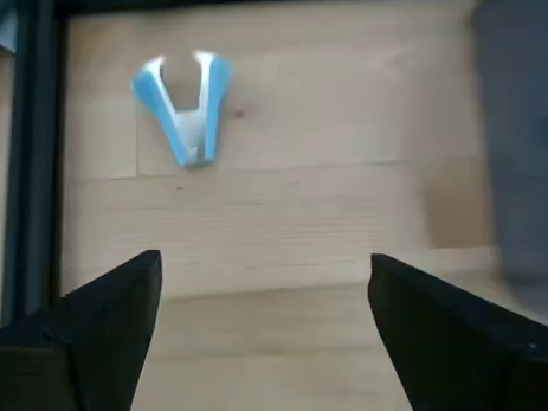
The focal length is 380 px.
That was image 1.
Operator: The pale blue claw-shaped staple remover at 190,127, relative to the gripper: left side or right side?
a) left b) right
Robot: a) left
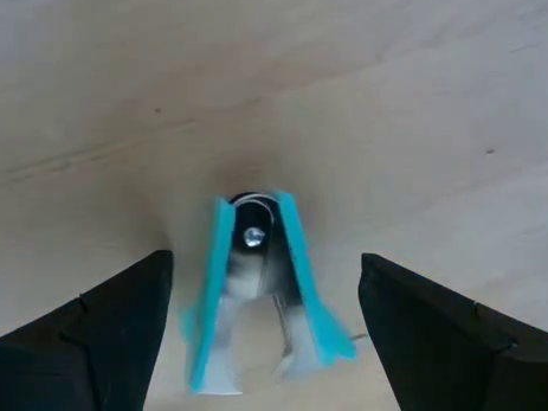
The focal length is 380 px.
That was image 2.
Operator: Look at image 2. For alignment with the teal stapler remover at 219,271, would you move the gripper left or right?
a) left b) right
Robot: a) left
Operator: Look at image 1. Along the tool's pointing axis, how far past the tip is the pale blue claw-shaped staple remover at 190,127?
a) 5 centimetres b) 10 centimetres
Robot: b) 10 centimetres
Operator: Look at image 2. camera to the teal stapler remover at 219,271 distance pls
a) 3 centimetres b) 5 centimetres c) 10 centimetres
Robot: c) 10 centimetres
